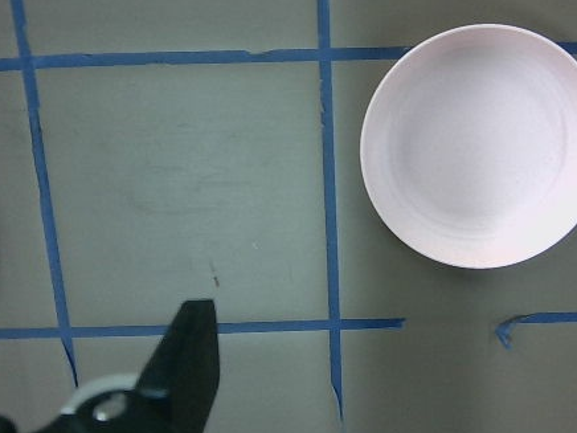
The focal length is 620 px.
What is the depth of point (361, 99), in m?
0.505
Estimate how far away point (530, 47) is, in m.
0.478
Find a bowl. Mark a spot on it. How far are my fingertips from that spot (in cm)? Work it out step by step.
Where the fingertips would meet: at (402, 312), depth: about 15.9 cm
Bowl: at (486, 130), depth: about 50.8 cm
Forward = object depth - fingertip depth = 50.8 - 15.9 = 34.9 cm
Right of the fingertips: about 9.4 cm
Down from the fingertips: about -6.5 cm
Total distance = sqrt(forward^2 + right^2 + down^2) = sqrt(34.9^2 + 9.4^2 + (-6.5)^2) = 36.7 cm
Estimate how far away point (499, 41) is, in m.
0.478
